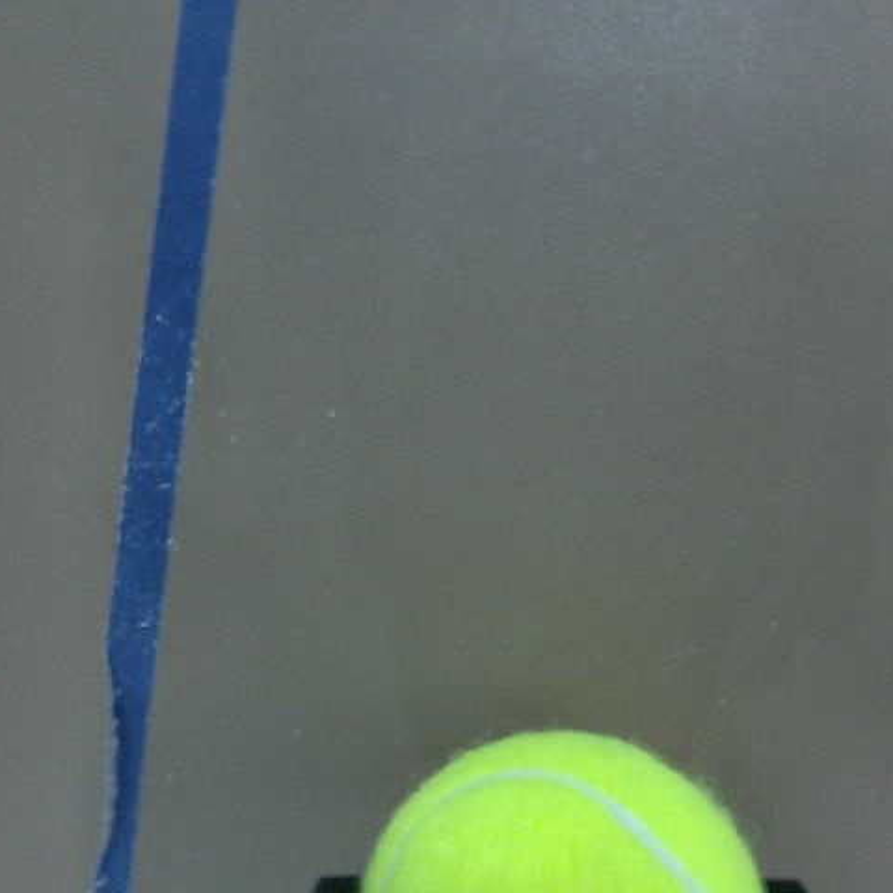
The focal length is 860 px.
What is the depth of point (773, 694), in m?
0.172
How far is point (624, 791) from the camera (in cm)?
13.7
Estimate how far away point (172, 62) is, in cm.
15.7
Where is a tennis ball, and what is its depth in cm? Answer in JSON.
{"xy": [540, 810], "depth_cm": 13.4}
